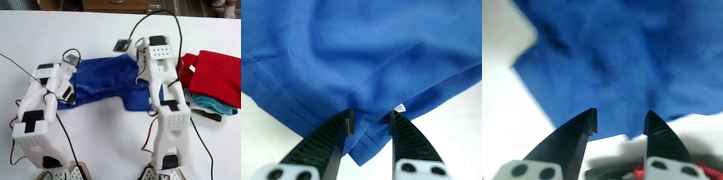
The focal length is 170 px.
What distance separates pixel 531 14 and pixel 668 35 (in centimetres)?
11.2

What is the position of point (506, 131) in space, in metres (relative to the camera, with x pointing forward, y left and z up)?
(0.196, 0.115, -0.048)

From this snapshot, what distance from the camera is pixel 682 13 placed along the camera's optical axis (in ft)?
0.414

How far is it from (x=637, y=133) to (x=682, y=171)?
11.9 centimetres

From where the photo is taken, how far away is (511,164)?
0.073 m

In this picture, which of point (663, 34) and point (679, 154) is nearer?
point (679, 154)

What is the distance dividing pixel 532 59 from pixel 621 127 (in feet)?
0.371

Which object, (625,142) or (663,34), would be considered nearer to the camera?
(663,34)

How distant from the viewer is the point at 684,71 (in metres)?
0.146

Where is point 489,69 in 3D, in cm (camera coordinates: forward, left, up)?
(16.3, 11.3, 2.0)

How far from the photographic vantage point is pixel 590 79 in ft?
0.533

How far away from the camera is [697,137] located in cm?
18.8

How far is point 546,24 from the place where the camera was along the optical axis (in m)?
0.142

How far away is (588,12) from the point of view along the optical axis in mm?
136

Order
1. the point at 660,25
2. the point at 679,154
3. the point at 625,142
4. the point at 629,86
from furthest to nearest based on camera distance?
the point at 625,142
the point at 629,86
the point at 660,25
the point at 679,154

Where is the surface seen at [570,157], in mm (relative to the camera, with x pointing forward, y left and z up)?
(83, 18, -33)

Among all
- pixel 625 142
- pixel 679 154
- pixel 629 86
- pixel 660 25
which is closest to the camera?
pixel 679 154

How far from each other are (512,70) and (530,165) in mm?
119

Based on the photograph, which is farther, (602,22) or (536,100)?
(536,100)

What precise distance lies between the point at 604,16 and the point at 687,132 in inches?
5.77

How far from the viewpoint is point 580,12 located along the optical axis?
136 mm

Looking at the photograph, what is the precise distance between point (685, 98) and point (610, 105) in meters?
0.071

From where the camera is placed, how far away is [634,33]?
14.0 cm
